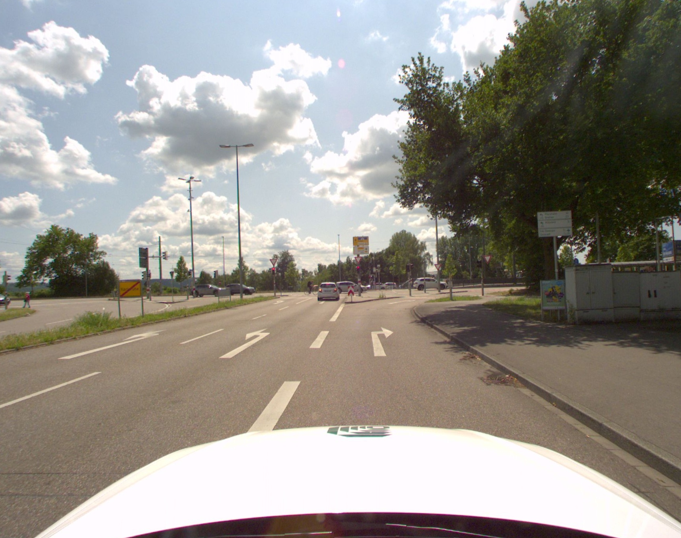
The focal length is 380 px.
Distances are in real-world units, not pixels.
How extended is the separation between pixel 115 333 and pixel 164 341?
3065mm

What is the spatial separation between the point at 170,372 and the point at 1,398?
213 cm

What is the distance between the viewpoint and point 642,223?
110 ft

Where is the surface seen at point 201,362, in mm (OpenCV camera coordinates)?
(-2656, 1780, 7365)

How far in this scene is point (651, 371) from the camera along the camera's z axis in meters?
5.22

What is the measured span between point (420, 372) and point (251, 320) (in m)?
10.2

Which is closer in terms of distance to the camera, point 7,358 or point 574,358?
point 574,358

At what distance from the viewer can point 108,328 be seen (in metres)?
12.7

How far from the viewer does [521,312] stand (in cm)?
1320

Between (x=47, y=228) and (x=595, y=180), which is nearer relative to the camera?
(x=595, y=180)

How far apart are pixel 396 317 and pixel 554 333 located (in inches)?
300

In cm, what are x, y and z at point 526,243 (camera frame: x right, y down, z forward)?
(1647, -216, 3307)

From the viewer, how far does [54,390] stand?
5570 mm

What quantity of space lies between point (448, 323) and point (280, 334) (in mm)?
5282

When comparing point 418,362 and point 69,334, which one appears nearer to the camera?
point 418,362

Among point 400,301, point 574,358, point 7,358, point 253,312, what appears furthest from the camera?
point 400,301

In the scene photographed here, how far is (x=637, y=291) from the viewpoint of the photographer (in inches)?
398

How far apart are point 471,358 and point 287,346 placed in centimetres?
418

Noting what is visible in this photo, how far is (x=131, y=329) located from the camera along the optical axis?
1292 cm

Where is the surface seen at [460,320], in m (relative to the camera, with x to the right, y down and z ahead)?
(4.06, 1.71, 12.57)

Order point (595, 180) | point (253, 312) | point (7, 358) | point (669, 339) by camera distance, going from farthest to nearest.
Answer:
point (253, 312)
point (595, 180)
point (7, 358)
point (669, 339)

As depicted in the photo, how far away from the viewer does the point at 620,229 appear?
33.4m

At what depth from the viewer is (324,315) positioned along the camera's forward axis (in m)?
17.5
